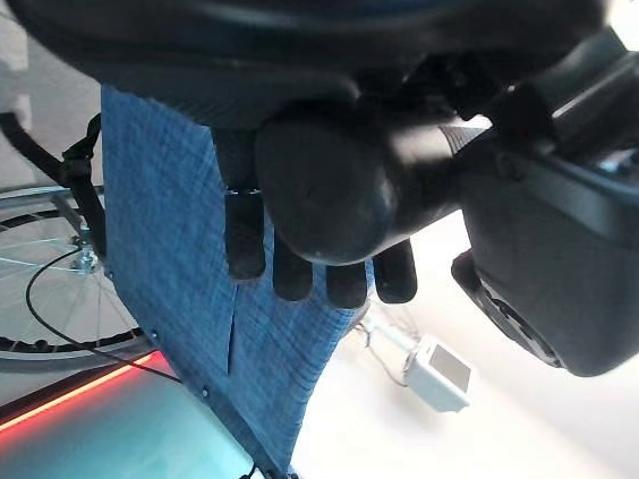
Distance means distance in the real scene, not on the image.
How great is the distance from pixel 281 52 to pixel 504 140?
0.050 meters

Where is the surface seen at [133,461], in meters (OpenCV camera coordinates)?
(-0.561, 0.670, 1.032)

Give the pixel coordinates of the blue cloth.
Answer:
(176,245)

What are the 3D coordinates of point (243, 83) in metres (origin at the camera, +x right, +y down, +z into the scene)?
(-0.015, -0.031, 0.068)

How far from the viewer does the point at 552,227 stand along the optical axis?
6.6 cm

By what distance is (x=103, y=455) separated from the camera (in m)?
1.012

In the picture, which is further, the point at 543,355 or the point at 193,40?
the point at 543,355

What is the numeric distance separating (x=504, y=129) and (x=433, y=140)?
0.69 inches

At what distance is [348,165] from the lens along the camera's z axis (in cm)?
6.5

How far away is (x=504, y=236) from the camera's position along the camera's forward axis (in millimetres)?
69

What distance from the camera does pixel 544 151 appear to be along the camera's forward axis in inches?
2.81

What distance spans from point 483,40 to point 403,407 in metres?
1.496

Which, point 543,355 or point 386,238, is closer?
point 386,238

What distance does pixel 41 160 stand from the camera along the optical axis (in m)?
0.736

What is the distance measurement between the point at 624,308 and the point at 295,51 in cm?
8.4

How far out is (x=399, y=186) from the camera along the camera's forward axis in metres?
0.063

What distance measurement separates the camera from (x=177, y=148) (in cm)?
29.1
